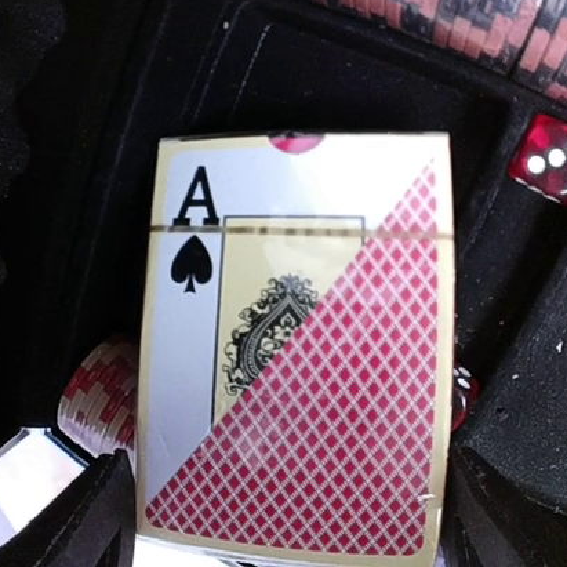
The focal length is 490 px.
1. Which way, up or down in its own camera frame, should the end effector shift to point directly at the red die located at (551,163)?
up
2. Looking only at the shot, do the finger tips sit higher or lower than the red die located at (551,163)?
lower
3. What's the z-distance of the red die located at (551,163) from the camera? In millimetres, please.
92
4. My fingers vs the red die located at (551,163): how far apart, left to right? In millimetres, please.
right: 57
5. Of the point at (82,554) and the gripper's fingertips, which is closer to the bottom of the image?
the point at (82,554)
